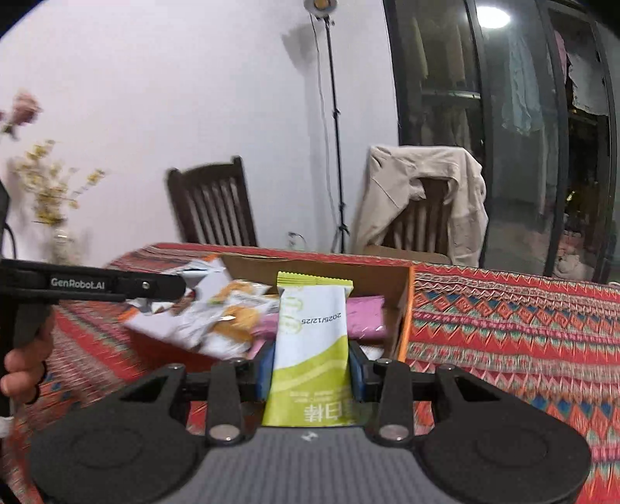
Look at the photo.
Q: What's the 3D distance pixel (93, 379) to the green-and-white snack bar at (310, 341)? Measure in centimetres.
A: approx. 35.9 cm
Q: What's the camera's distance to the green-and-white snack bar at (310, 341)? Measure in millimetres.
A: approx. 130 mm
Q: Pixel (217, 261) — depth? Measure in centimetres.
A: approx. 47.8 cm
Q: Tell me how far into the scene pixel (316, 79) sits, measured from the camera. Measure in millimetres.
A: approx. 1560 mm
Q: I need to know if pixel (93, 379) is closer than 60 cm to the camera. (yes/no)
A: yes
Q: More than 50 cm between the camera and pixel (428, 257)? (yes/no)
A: yes
